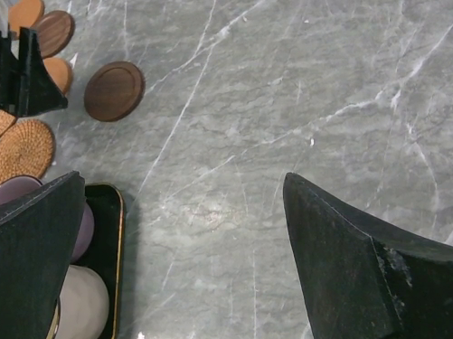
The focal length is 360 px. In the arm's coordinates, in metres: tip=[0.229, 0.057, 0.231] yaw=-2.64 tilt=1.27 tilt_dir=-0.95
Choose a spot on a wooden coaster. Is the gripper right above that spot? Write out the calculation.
Wooden coaster: pixel (24, 150)
Going straight down, the gripper lands at: (276, 234)
Error right in the image ≈ -0.338 m
Error up in the image ≈ 0.122 m
Image right, in the arm's axes = (cos(yaw), sin(yaw)) = (cos(-2.64), sin(-2.64)) = (-0.877, -0.481)
Image up, in the arm's axes = (-sin(yaw), cos(yaw)) = (0.481, -0.877)
Move = error right × image right + error up × image up = -0.338 × (-0.877, -0.481) + 0.122 × (0.481, -0.877) = (0.355, 0.056) m
Goal = tip + move = (0.229, 0.057) + (0.355, 0.056) = (0.584, 0.113) m
Length of the move = √(0.355² + 0.056²) = 0.359 m
Lined up (within 0.02 m)? 0.359 ≥ 0.02, so no
